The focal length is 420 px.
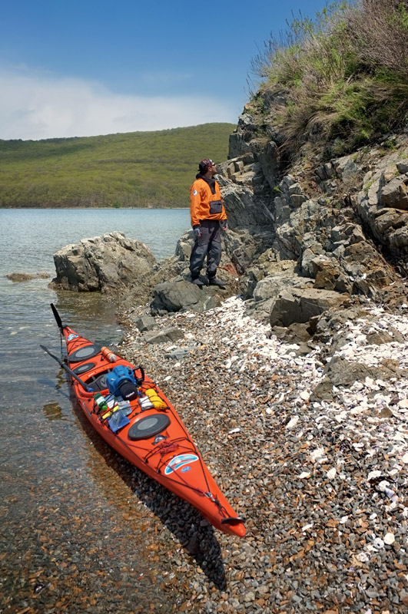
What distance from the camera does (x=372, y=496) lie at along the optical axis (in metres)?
4.25

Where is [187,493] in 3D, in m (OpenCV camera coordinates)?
(-0.18, 2.07, 4.70)

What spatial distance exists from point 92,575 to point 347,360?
4.23 meters

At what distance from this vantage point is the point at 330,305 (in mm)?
7852

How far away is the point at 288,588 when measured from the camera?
376 cm

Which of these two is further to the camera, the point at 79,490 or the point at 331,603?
the point at 79,490

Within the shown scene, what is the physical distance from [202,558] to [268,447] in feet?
5.45

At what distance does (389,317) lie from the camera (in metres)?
7.05

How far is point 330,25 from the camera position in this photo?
13.3m

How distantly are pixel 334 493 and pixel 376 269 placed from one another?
4.77 meters

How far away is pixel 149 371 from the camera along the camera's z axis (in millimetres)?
9227

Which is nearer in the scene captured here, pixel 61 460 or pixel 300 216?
pixel 61 460

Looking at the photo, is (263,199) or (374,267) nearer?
(374,267)

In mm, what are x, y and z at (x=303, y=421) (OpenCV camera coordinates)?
(1338, 1539, 5688)

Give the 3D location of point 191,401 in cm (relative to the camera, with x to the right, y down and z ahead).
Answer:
(-22, 166, 750)

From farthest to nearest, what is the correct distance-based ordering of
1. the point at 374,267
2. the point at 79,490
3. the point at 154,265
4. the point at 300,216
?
the point at 154,265 → the point at 300,216 → the point at 374,267 → the point at 79,490

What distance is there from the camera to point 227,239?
14734 mm

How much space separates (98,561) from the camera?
4461mm

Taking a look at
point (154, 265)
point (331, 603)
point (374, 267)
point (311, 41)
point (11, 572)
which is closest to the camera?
point (331, 603)

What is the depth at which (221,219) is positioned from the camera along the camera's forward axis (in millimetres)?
12633

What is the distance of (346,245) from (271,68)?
9.39 m

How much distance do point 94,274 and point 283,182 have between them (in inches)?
432

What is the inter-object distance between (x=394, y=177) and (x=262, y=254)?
4843 millimetres
